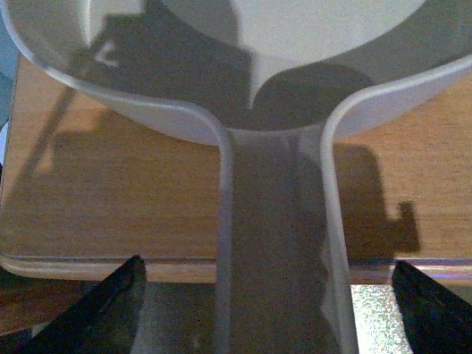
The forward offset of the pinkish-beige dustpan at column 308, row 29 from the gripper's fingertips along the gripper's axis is 0.11 m.
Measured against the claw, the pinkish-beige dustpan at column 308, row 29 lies right.
